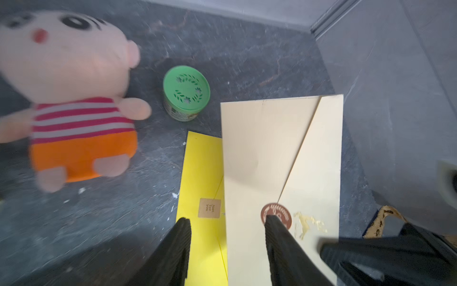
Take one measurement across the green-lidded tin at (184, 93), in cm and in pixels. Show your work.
Actual size ~ 7.0 cm
Edge pixels: (163, 94), (210, 92)
Size in the image = sqrt((210 - 163)**2 + (94 - 92)**2) = 47 px
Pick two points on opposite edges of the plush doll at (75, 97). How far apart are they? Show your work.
Actual size ~ 16.5 cm
Edge pixels: (75, 13), (75, 181)
Size in the image = 181 - 13 = 168 px
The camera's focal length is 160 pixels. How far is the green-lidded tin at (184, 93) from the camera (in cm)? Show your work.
Distance = focal length * actual size / size in the image = 160 * 7.0 / 47 = 23.8 cm
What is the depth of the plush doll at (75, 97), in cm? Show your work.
Distance = focal length * actual size / size in the image = 160 * 16.5 / 168 = 15.7 cm
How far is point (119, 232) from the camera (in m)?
0.204
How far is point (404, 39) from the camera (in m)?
0.394
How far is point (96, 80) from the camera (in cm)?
17.4
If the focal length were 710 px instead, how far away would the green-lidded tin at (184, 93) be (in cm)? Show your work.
Distance = focal length * actual size / size in the image = 710 * 7.0 / 47 = 105.7 cm
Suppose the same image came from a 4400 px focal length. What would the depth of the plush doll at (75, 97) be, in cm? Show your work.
Distance = focal length * actual size / size in the image = 4400 * 16.5 / 168 = 432.1 cm
